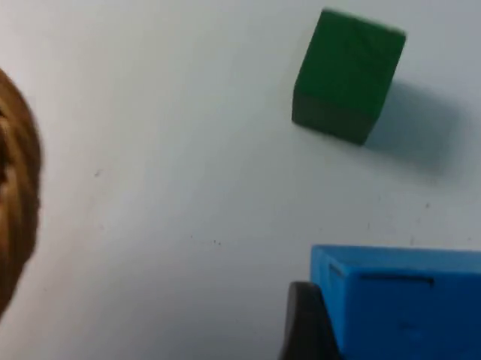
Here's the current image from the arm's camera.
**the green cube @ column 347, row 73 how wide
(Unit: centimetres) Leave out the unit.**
4.8

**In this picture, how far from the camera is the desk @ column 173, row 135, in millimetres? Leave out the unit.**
305

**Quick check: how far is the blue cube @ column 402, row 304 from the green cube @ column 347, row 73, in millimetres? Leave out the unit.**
180

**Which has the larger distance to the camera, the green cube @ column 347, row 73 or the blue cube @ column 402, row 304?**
green cube

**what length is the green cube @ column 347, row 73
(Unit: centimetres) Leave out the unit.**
6.8

